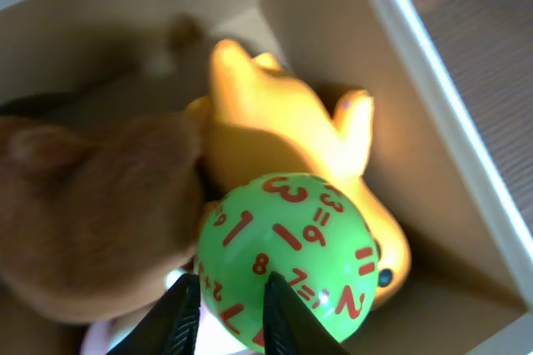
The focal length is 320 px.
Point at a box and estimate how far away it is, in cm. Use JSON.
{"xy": [115, 50], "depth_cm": 16.4}
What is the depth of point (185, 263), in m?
0.131
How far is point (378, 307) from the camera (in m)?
0.149
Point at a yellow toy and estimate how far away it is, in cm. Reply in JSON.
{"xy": [273, 133], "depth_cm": 13.6}
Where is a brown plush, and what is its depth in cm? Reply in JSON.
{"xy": [80, 202], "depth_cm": 11.6}
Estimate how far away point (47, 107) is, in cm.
18.4
